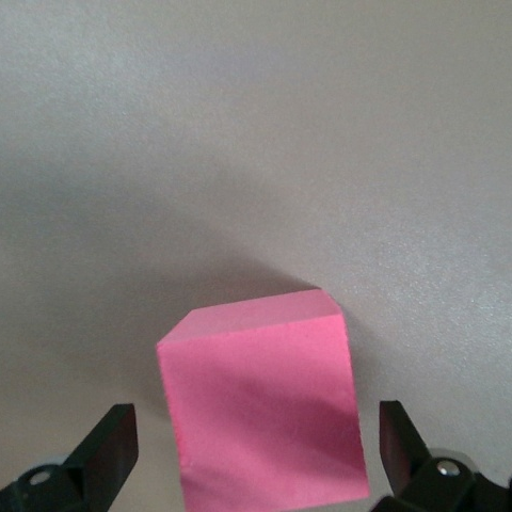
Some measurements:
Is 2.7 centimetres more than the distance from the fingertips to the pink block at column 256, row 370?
no

